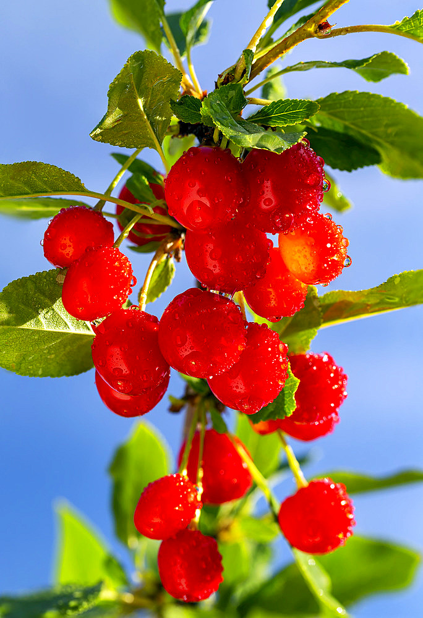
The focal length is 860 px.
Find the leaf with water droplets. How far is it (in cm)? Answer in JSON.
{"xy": [139, 103], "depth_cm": 19.7}
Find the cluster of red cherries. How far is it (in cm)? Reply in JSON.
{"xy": [216, 338], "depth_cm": 19.1}
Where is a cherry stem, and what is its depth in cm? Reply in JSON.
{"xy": [257, 478], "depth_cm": 25.7}
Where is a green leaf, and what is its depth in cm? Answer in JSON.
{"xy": [361, 67], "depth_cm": 22.3}
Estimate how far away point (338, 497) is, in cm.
23.0
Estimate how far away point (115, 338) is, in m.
0.20
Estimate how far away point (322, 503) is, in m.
0.23
